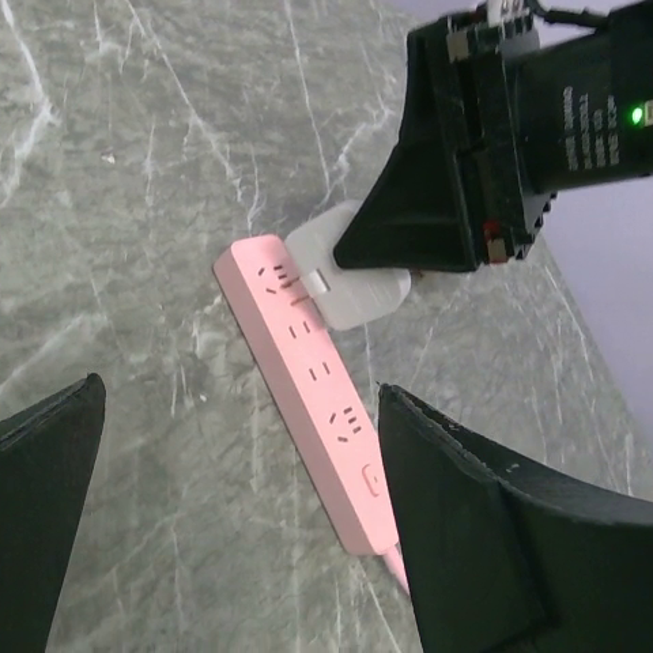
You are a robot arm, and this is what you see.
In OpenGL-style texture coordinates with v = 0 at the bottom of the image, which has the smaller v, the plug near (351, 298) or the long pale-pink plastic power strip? the long pale-pink plastic power strip
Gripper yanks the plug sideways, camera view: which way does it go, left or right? left
